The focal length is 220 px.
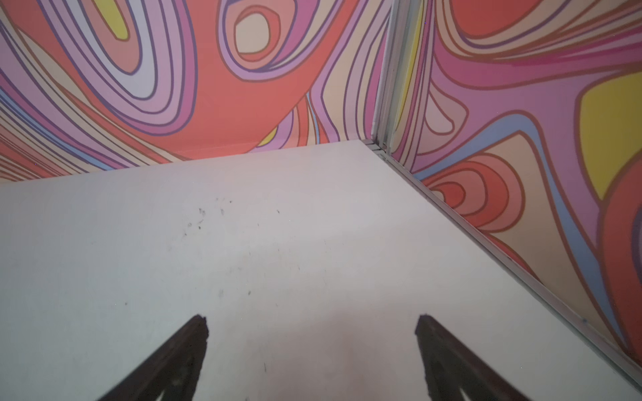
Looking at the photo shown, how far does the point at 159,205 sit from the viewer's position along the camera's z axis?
0.308 meters

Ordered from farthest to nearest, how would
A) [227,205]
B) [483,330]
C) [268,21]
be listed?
1. [268,21]
2. [227,205]
3. [483,330]

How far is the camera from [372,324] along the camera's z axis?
183mm

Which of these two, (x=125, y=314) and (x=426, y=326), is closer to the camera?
(x=426, y=326)

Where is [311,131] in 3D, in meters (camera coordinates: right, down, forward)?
(0.003, -0.140, 0.490)

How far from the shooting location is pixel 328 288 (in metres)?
0.209

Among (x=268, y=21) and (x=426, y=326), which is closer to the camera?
(x=426, y=326)

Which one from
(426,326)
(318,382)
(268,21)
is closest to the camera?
(426,326)

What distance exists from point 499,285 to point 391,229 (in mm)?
109

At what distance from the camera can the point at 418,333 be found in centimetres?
9.8

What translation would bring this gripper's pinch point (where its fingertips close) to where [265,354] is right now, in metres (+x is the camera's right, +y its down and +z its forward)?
(-0.034, 0.056, 0.071)

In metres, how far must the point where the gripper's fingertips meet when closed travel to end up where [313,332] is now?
0.096

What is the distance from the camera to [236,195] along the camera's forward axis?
0.324 m

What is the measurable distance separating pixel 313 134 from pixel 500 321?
0.413 meters

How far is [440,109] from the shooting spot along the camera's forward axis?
357 millimetres

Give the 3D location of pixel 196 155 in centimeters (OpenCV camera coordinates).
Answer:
(-22.9, -8.3, 45.4)

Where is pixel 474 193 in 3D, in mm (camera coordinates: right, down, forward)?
(234, -9, 319)

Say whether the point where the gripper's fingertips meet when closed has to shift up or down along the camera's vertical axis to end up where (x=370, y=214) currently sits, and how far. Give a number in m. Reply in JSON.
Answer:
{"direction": "up", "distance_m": 0.034}

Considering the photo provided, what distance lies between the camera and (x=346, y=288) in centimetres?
20.8

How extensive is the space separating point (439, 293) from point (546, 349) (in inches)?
2.96

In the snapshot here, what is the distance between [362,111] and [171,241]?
42.5 cm

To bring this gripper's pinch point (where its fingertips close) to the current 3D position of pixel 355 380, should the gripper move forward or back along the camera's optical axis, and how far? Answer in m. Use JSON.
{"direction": "forward", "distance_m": 0.059}

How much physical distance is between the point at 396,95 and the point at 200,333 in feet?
1.617

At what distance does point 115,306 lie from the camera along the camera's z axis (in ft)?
0.639

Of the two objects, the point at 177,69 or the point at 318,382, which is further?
the point at 177,69

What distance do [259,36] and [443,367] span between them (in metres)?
0.458

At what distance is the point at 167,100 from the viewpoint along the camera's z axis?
404 millimetres
